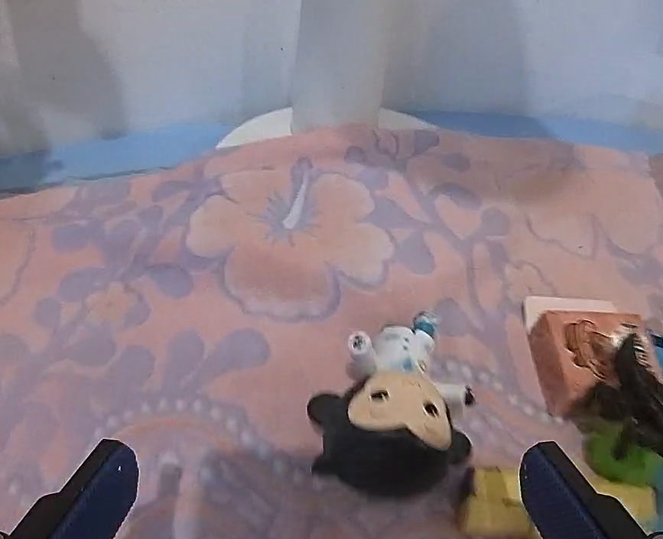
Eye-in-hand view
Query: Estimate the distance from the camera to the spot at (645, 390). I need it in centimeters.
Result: 13
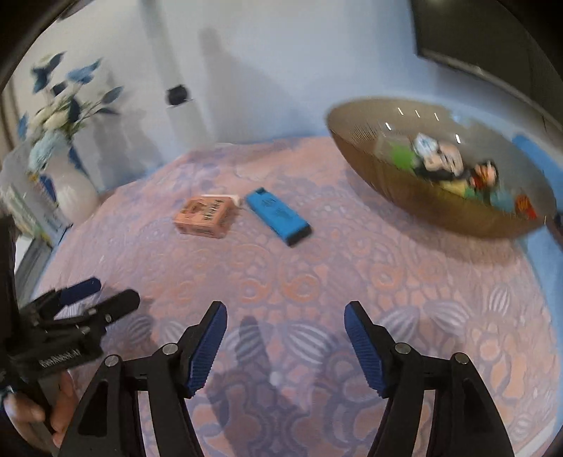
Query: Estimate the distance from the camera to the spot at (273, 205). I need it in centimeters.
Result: 20
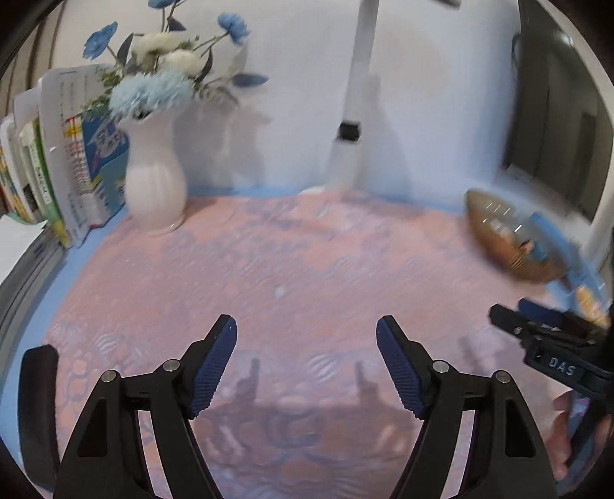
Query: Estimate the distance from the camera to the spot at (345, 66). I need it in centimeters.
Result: 31
